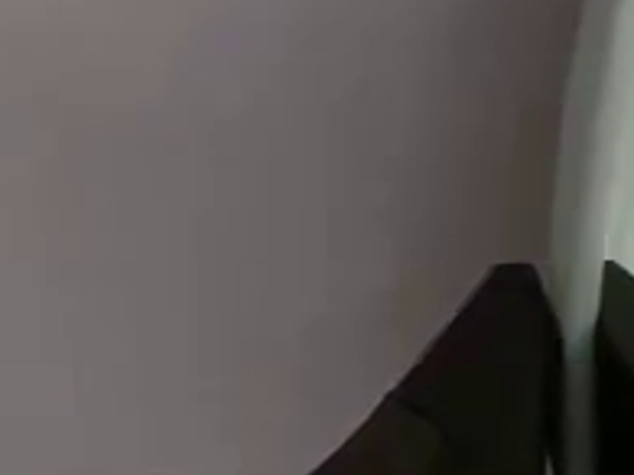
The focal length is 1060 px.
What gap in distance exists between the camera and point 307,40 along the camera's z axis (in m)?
0.124

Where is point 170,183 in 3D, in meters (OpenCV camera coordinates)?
(-0.016, -0.006, 0.121)

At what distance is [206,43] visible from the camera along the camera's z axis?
119 millimetres

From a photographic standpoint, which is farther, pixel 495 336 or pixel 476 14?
pixel 476 14

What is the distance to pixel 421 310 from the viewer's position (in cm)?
13.8

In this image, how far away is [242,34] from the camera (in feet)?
0.395

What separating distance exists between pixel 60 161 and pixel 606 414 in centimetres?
6.3

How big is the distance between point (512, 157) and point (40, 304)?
6.1 centimetres

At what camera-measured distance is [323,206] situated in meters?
0.129

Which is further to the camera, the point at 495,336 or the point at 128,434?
the point at 128,434

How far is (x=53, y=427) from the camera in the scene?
123 mm

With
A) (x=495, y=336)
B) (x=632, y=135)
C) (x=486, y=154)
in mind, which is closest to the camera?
(x=495, y=336)

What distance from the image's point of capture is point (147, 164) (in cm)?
12.0

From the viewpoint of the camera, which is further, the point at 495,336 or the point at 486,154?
the point at 486,154

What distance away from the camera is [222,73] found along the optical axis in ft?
0.396

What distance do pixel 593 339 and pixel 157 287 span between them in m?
0.054

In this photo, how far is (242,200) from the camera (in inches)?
4.92

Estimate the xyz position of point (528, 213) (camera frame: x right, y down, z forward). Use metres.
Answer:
(0.029, -0.003, 0.141)

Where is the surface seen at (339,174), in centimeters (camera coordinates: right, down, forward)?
(0.3, -0.8, 12.9)

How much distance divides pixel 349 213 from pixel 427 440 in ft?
0.209

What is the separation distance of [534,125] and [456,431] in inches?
3.00

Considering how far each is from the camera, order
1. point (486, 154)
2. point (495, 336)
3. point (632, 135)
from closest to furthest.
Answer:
point (495, 336) < point (632, 135) < point (486, 154)

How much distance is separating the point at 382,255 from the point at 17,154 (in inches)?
1.77
